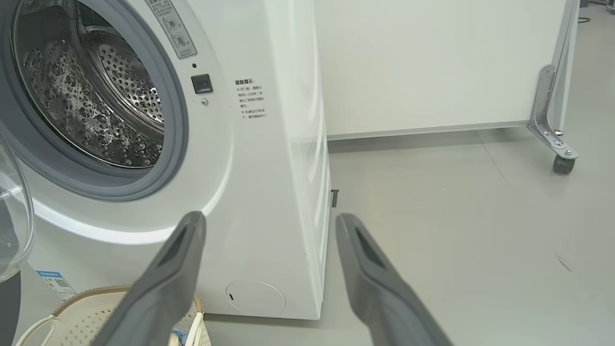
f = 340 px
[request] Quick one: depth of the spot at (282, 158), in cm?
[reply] ~40.1 centimetres
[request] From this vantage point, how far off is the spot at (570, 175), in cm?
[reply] ~90.5 centimetres
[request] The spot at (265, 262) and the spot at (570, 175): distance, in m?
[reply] ~0.816 metres
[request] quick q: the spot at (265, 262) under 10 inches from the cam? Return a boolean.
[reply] False
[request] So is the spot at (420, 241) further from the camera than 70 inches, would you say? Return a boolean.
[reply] False
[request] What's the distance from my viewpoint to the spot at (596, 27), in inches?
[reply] ~75.1 inches
